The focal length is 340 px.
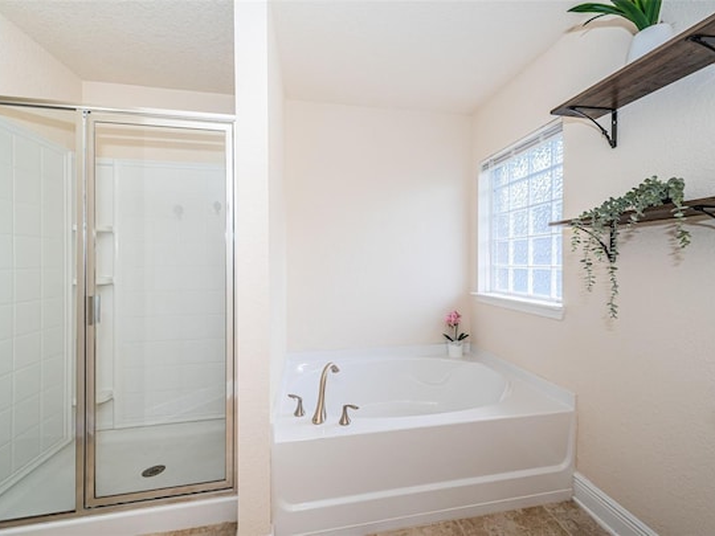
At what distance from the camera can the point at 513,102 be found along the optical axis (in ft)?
7.49

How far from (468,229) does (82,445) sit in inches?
109

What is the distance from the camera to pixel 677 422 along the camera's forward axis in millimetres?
1275

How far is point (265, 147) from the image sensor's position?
1489 mm

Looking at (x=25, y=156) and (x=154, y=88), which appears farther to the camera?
(x=154, y=88)

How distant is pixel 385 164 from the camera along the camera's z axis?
2.72 m

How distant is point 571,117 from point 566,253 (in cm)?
69

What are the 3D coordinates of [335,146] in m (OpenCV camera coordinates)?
(-0.16, -0.93, 2.65)

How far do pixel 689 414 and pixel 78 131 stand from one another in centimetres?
281

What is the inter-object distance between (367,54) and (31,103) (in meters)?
1.68

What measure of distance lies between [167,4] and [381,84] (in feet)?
4.17

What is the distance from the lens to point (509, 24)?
1760 mm

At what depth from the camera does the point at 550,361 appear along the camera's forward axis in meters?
1.94

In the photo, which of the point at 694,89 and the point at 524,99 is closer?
the point at 694,89

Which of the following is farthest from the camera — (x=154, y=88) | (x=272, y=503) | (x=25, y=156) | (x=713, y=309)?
(x=154, y=88)

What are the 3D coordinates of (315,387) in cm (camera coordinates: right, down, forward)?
(-29, 83, 240)

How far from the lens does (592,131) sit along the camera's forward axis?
1669 mm

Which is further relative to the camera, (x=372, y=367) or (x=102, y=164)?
(x=372, y=367)

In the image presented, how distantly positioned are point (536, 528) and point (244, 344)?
158 cm

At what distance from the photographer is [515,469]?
1.70m

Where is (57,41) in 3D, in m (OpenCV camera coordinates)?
(-1.74, -1.31, 2.05)

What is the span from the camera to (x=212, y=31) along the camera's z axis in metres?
1.94

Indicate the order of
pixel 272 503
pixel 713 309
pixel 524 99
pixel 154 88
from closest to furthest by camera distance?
1. pixel 713 309
2. pixel 272 503
3. pixel 524 99
4. pixel 154 88
